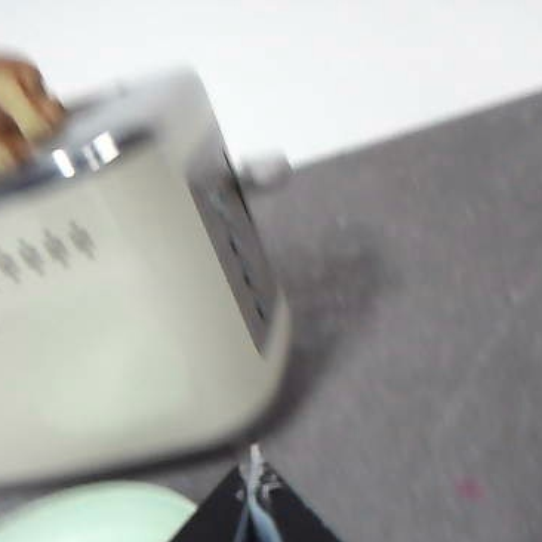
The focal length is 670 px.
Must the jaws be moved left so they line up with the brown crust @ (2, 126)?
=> yes
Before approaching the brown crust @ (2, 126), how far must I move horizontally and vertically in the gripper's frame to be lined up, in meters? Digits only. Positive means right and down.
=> -0.11, -0.06
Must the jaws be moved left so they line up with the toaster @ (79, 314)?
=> yes
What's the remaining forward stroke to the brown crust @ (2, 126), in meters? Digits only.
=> 0.20
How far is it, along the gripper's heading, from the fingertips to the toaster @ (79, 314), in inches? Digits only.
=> 8
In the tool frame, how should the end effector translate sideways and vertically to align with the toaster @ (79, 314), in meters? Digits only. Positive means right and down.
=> -0.08, 0.03
